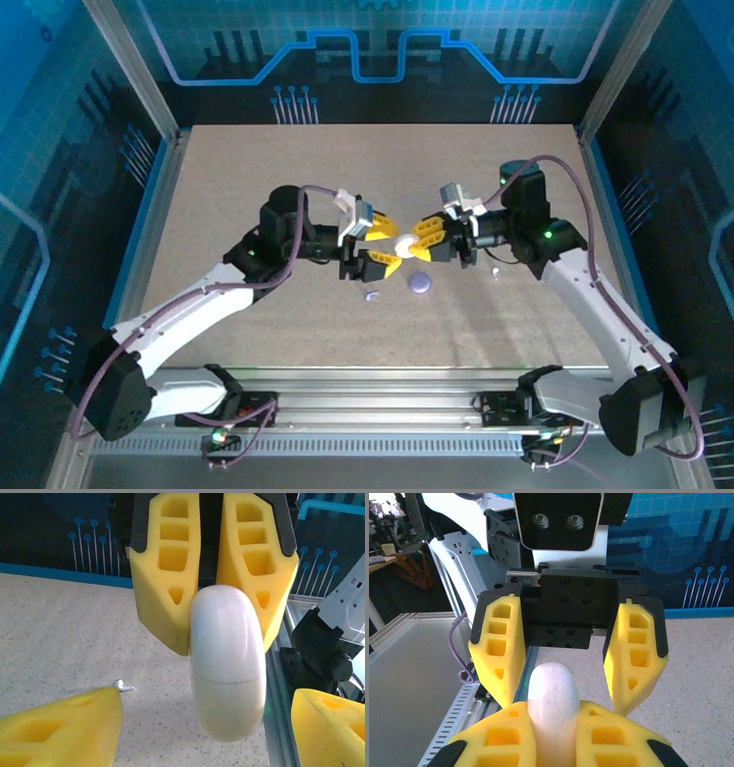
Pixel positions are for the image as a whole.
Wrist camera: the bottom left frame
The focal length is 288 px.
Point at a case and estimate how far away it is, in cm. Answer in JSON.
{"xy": [227, 673], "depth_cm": 7.3}
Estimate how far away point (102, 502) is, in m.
0.644
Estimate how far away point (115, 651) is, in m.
0.515
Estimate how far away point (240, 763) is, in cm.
37.4
